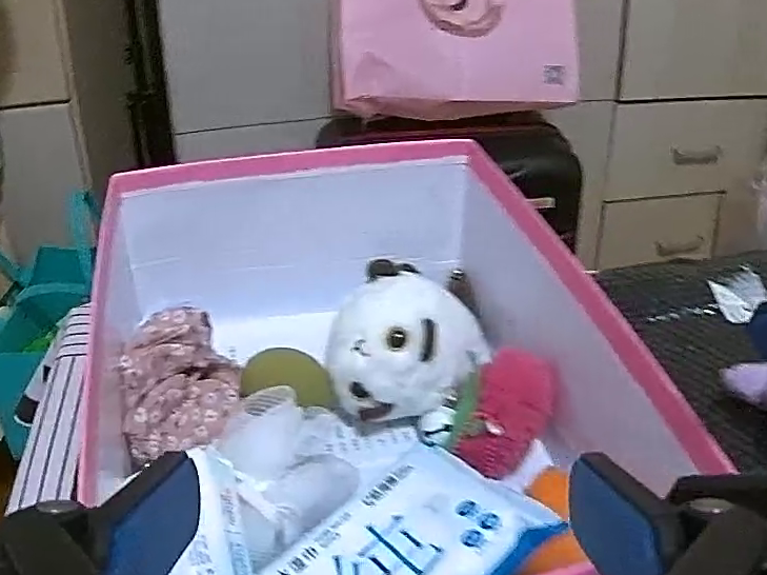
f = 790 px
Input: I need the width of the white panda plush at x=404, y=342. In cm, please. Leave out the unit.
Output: 6.8
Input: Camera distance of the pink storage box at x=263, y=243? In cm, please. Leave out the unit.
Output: 44.7
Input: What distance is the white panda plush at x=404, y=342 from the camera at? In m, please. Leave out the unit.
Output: 0.371
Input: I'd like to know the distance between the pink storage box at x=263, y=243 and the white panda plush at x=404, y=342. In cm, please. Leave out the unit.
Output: 12.0
